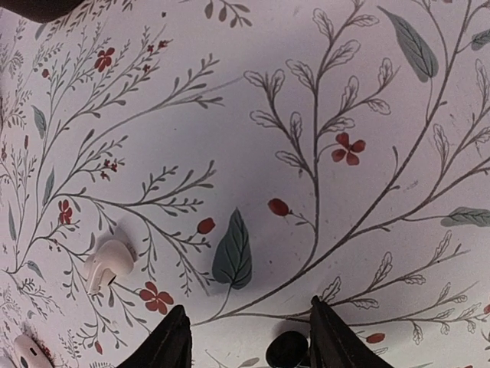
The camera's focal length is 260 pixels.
What distance is the white earbud at pixel (112, 261) from the robot's fingertips? I need it in centimetres. Answer in JSON.

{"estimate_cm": 6.5}

